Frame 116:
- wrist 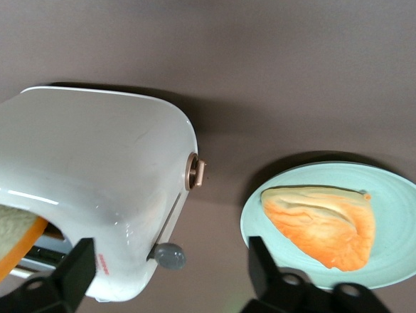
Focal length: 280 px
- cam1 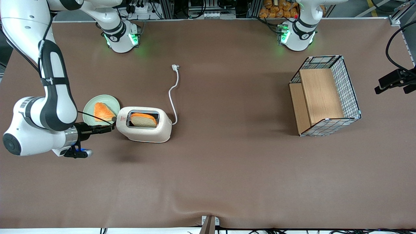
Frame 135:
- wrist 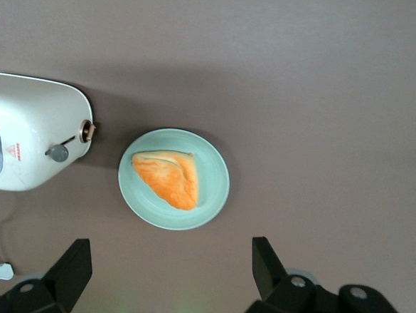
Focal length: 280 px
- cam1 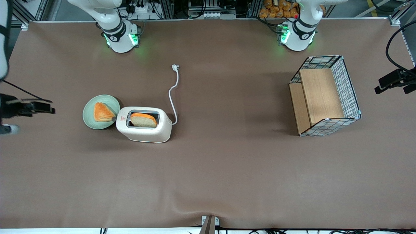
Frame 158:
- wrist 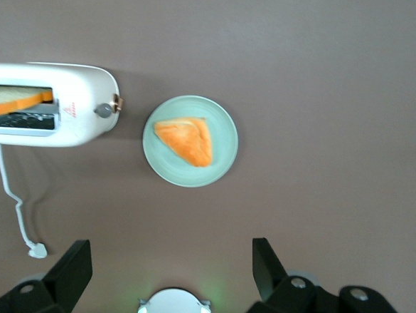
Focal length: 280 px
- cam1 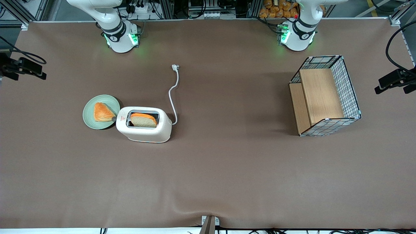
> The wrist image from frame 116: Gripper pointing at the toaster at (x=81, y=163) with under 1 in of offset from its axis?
Nope.
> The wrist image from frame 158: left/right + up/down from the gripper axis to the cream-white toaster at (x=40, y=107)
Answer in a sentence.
Along its own axes, the gripper should go toward the cream-white toaster at (x=40, y=107) by 9.1 in left and 2.9 in up.
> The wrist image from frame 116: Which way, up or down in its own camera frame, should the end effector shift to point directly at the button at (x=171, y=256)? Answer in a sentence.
Seen from the hand camera, aiming at the button at (x=171, y=256) calls for a shift down.
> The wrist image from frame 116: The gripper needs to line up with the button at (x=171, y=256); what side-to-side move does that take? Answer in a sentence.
The sideways correction needed to align the end effector with the button at (x=171, y=256) is 0.2 in left.
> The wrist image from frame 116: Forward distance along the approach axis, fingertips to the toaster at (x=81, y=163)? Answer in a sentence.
Along where the gripper points, the separation between its tips and the toaster at (x=81, y=163) is 1.6 in.
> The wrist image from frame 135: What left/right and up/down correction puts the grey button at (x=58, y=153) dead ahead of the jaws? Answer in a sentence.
Lining the jaws up with the grey button at (x=58, y=153) requires a translation of 6.5 in left and 0.5 in up.
